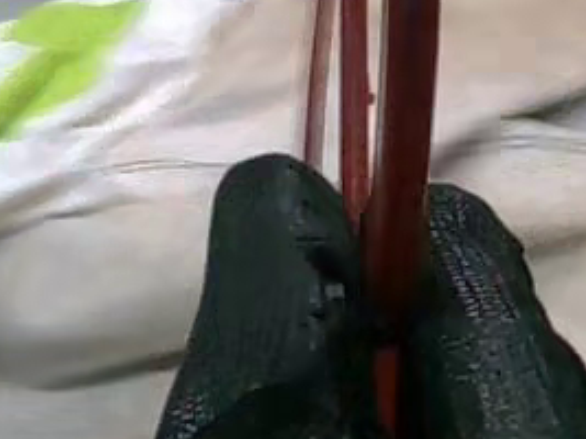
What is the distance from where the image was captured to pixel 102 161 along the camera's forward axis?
0.374 meters

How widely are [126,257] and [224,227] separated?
0.195m

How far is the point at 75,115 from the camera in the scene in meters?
0.402

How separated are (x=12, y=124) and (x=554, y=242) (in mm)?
237

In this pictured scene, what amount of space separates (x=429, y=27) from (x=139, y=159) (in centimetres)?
32.4

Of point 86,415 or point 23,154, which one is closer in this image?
point 86,415

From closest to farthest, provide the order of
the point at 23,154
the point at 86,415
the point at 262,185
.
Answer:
1. the point at 262,185
2. the point at 86,415
3. the point at 23,154

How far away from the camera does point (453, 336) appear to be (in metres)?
0.068

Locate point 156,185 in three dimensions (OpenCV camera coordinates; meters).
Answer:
(-0.048, -0.012, 0.314)

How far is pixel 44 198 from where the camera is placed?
27.8cm

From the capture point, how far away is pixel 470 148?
1.246ft

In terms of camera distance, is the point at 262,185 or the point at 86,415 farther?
the point at 86,415

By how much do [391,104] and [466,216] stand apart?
0.60 inches

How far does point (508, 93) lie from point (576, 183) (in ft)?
0.426

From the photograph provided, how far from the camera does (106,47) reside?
457 millimetres

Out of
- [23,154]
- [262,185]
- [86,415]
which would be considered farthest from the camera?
[23,154]

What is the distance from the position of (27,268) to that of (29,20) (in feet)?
0.970

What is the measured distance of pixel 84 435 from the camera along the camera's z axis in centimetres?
26.1

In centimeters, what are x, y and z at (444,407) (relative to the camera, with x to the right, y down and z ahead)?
(1.1, 1.3, 6.5)

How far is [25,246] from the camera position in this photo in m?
0.263

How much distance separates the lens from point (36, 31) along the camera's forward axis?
490 mm

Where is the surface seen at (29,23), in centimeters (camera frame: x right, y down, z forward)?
(-15.4, -11.4, 50.9)

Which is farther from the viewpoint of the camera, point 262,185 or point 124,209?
point 124,209
